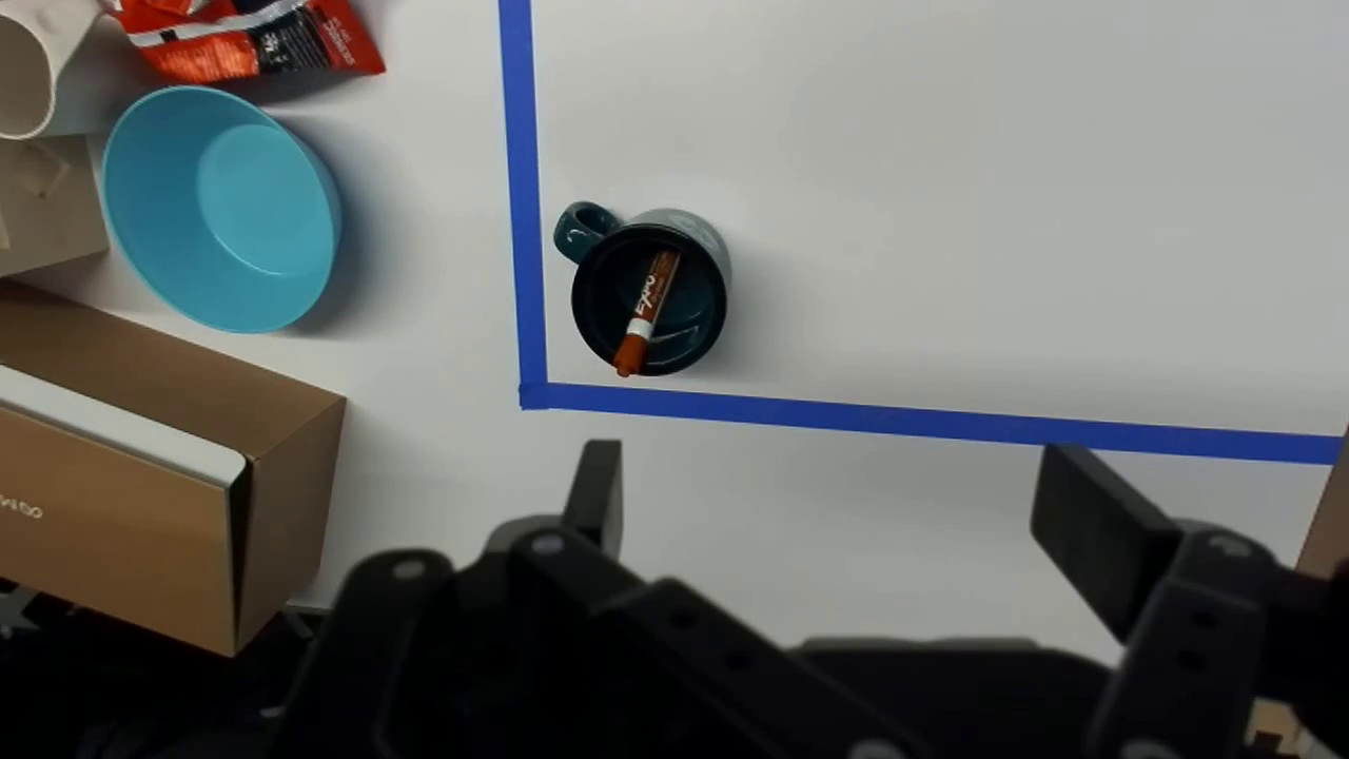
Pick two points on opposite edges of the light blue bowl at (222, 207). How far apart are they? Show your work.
Physical size ~ 15.7 cm
Edges: (156, 292), (281, 126)
Size in the image = sqrt((281 - 156)**2 + (292 - 126)**2) = 208 px
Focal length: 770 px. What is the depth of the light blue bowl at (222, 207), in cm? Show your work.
Depth = focal length * physical size / size in the image = 770 * 15.7 / 208 = 58.1 cm
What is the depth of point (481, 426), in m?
0.67
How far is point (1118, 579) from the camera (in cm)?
13.0
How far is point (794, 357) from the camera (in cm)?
60.8
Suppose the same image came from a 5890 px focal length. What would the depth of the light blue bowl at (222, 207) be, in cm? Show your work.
Depth = focal length * physical size / size in the image = 5890 * 15.7 / 208 = 444.6 cm
